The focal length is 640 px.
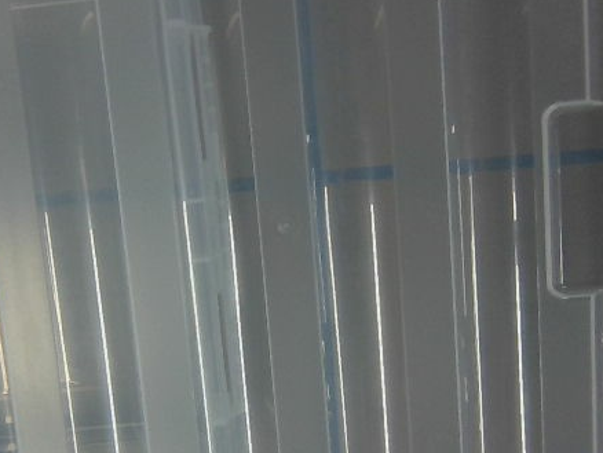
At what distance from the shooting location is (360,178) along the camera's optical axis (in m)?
0.467

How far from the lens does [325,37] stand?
0.457 m

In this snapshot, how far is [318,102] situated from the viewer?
0.460 meters

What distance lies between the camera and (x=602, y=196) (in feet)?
1.568

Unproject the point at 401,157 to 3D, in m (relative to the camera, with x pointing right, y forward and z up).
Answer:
(0.072, 0.467, 0.049)

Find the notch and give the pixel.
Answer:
(587, 214)

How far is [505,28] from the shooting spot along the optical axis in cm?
46.3

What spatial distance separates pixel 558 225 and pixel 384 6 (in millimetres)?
202

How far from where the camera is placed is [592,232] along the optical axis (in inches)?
18.88

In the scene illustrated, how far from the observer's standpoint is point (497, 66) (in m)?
0.465

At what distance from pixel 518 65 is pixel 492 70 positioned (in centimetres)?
1.9

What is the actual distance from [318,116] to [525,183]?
158mm

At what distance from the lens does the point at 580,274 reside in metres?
0.482

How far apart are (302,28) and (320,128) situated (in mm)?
70

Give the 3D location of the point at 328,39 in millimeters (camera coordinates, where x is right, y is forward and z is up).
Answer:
(19, 457, 131)
